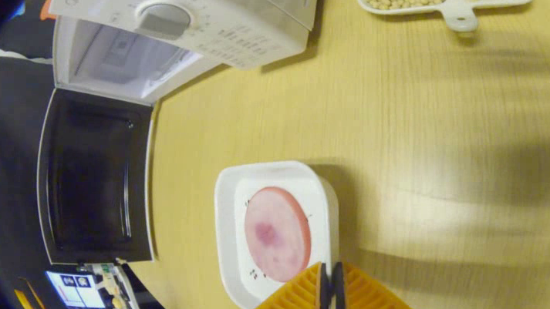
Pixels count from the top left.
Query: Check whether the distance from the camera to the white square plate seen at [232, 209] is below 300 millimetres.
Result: yes
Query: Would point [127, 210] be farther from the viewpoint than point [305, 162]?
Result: yes
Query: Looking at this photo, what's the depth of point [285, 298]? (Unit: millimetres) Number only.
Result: 100
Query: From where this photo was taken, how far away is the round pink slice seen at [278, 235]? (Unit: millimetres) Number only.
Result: 183
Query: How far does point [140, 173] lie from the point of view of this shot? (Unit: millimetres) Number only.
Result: 464
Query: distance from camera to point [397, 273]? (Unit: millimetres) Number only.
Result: 139
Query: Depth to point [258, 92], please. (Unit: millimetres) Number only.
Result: 267
